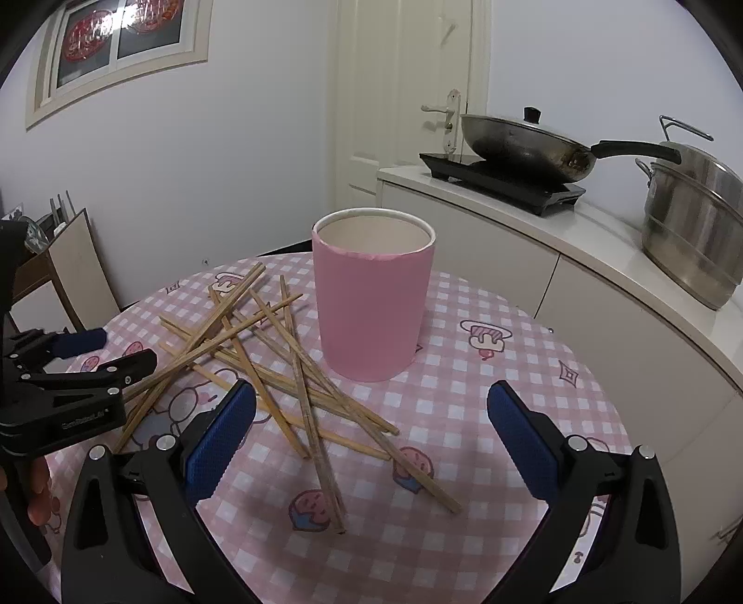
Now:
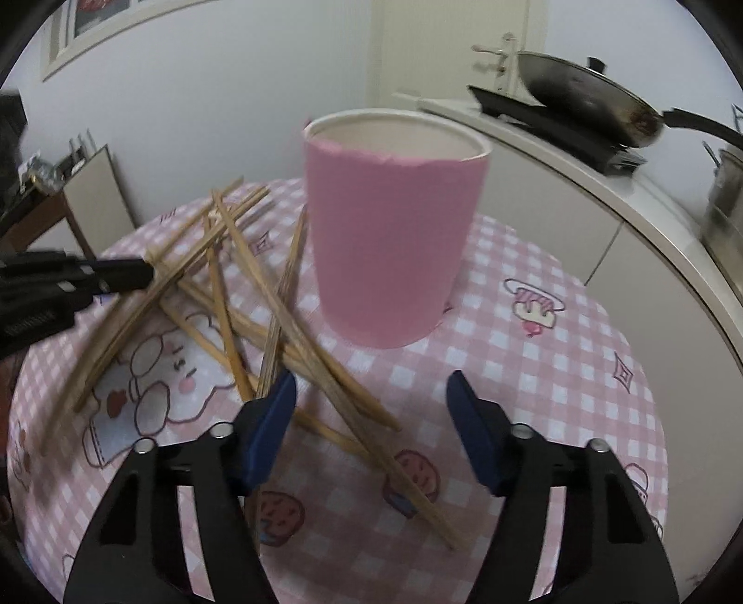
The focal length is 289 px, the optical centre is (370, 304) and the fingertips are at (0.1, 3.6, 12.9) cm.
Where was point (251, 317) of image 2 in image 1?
[271, 369]
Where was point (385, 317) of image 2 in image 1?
[376, 357]
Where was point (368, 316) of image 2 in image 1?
[364, 358]
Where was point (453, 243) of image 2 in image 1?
[417, 302]
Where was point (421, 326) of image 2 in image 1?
[401, 363]
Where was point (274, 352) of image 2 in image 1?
[305, 395]
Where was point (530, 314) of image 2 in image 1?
[483, 344]
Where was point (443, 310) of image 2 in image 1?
[415, 350]
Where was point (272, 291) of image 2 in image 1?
[286, 349]
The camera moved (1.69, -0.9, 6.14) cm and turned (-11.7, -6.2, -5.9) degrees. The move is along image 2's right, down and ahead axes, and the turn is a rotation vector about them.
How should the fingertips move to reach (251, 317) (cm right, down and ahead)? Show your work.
Same point in image 1: (271, 369)
Lens distortion: small
Without the rotation = (271, 369) rotated by (11.7, 6.2, 5.9) degrees = (304, 300)
Disparity in x = 304 - 251 = 53 px
Pixels from centre = 304 - 370 = -66 px
Depth = (focal length * move right - pixels from centre * move ahead) / disparity = (289 * 1.69 - (-66) * 6.14) / 53 = (488.41 - (-405.24)) / 53 = 893.65 / 53 = 16.9 cm
Right of the camera ~ -7.4 cm
Down from the camera ~ 0.8 cm
Offset = (right, down, depth) - fingertips = (-7.4, 0.8, 16.9) - (0.1, 3.6, 12.9) = (-7.5, -2.8, 4.0) cm
If I closed now, would that point be between the fingertips? no
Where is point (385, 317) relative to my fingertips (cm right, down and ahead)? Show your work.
Same point in image 1: (376, 357)
Lens distortion: small
Without the rotation = (376, 357) rotated by (11.7, 6.2, 5.9) degrees = (405, 300)
Disparity in x = 405 - 385 = 20 px
Pixels from centre = 405 - 370 = 35 px
Depth = (focal length * move right - pixels from centre * move ahead) / disparity = (289 * 1.69 - 35 * 6.14) / 20 = (488.41 - 214.9) / 20 = 273.51 / 20 = 13.7 cm
Right of the camera = (x - centre x) * depth / focal length = (385 - 370) * 13.7 / 289 = 0.7 cm
Down from the camera = (y - centre y) * depth / focal length = (317 - 304) * 13.7 / 289 = 0.6 cm
Offset = (right, down, depth) - fingertips = (0.7, 0.6, 13.7) - (0.1, 3.6, 12.9) = (0.6, -3.0, 0.8) cm
If I closed now, would that point be between the fingertips? no
